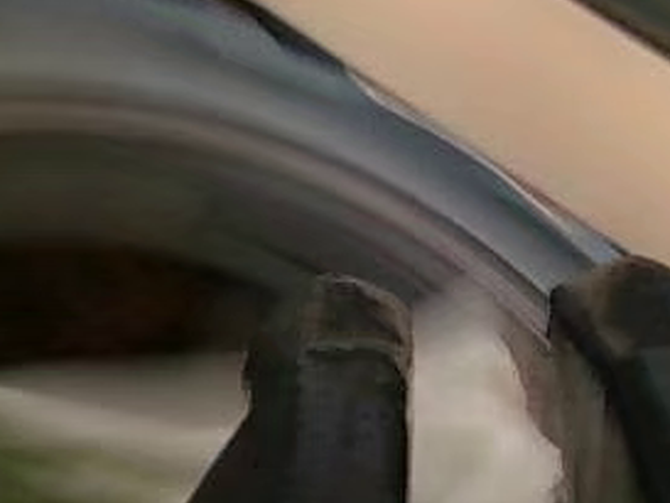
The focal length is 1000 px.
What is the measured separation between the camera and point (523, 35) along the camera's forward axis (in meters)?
0.336

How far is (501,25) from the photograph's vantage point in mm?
338

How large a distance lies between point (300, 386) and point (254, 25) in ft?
1.124

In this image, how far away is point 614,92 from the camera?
32.7 cm

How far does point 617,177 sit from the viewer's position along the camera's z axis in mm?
340

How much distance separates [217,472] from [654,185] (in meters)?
0.293

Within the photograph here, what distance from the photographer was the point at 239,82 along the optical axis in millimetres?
399

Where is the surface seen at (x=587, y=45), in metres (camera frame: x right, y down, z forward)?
(0.085, -0.069, 0.325)

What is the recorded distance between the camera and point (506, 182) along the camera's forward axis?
37.9 centimetres

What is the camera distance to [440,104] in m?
0.371

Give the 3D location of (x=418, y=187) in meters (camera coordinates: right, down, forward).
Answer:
(0.035, -0.026, 0.406)

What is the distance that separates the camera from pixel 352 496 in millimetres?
62

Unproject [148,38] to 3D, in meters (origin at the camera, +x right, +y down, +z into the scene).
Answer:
(-0.072, -0.084, 0.397)

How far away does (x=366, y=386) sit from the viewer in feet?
0.234
